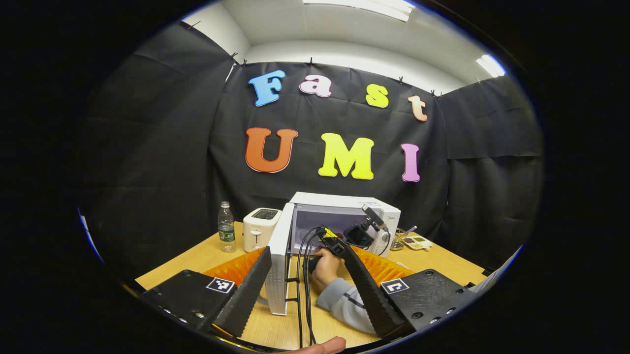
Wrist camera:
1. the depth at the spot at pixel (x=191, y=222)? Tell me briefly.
674 mm or so.
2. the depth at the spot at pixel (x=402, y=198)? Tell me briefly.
891 mm or so.
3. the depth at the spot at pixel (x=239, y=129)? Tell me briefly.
828 mm or so.
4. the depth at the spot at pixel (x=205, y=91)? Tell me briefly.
632 mm or so.
